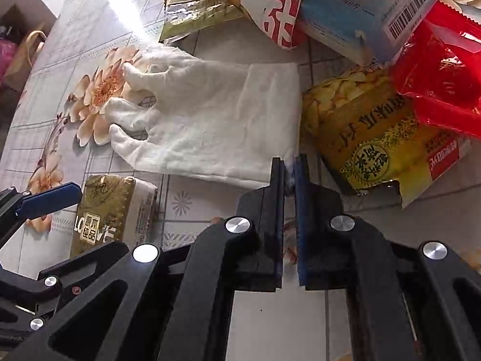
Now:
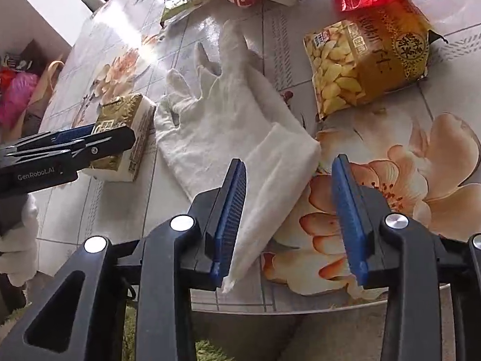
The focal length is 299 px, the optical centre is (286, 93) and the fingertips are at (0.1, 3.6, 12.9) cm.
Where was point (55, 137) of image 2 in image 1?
[20, 207]
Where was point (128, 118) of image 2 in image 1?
[119, 219]
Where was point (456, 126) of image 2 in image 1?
out of view
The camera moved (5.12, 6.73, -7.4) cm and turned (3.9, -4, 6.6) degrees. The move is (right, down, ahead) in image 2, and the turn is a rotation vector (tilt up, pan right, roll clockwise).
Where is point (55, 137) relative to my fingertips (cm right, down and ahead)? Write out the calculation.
Match in image 1: (20, 207)
Lens distortion: too large to triangulate
Depth ~ 21.0 cm
Right of the camera ~ -21.2 cm
Down from the camera ~ 4.0 cm
Offset = (right, down, depth) - fingertips = (-21.2, 4.0, 21.0) - (0.1, 3.6, 12.9) = (-21.3, 0.4, 8.1) cm
If I closed now, would that point be between the fingertips? no
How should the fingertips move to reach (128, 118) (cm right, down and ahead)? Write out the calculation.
Match in image 1: (119, 219)
Lens distortion: too large to triangulate
Depth ~ 21.7 cm
Right of the camera ~ -12.8 cm
Down from the camera ~ 2.0 cm
Offset = (right, down, depth) - fingertips = (-12.8, 2.0, 21.7) - (0.1, 3.6, 12.9) = (-12.9, -1.6, 8.8) cm
If I closed now, would that point be between the fingertips? no
